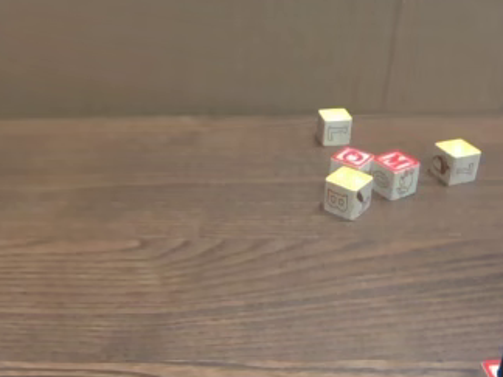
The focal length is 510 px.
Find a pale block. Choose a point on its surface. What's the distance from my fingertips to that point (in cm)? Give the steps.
Where the fingertips would meet: pixel (221, 362), depth: about 9.5 cm
Pale block: pixel (454, 162), depth: about 45.1 cm
Forward = object depth - fingertip depth = 45.1 - 9.5 = 35.6 cm
Right of the fingertips: about 20.5 cm
Down from the fingertips: about -5.3 cm
Distance = sqrt(forward^2 + right^2 + down^2) = sqrt(35.6^2 + 20.5^2 + (-5.3)^2) = 41.4 cm
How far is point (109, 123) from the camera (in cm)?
60.6
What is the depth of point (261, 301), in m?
0.342
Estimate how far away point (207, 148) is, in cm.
54.2
